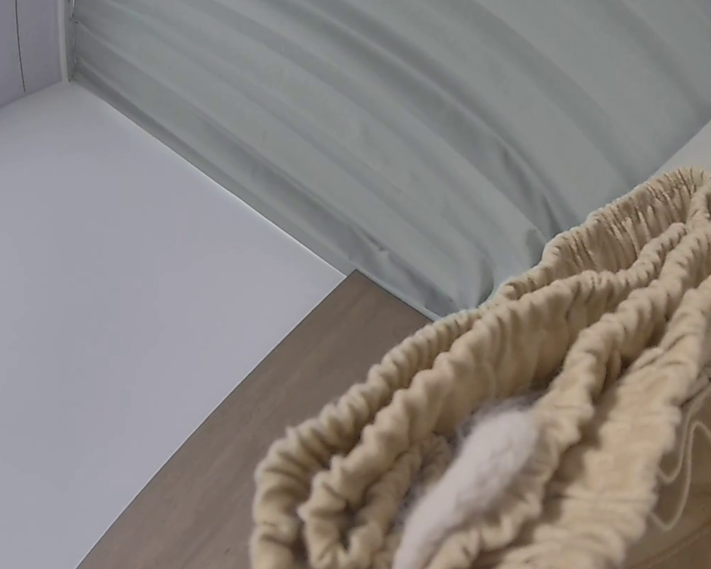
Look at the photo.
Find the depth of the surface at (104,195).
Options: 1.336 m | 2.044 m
1.336 m
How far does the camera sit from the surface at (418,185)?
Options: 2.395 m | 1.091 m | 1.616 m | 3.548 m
1.091 m
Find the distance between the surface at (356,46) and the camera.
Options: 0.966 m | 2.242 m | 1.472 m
0.966 m
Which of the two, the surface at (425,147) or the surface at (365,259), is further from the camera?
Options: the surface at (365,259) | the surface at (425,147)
the surface at (365,259)
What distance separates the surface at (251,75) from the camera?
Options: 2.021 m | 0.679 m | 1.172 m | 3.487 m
1.172 m
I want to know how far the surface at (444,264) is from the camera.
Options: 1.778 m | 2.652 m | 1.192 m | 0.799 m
1.192 m
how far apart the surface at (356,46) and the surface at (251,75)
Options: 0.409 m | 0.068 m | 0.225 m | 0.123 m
0.409 m
